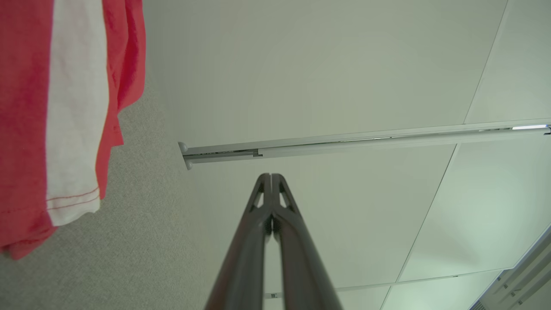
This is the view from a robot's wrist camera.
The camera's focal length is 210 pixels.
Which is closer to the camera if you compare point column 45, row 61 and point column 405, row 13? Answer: point column 45, row 61
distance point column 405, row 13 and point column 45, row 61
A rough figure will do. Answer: About 27 inches, straight-line.
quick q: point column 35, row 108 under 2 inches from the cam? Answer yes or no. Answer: no
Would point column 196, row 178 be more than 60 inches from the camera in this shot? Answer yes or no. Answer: no
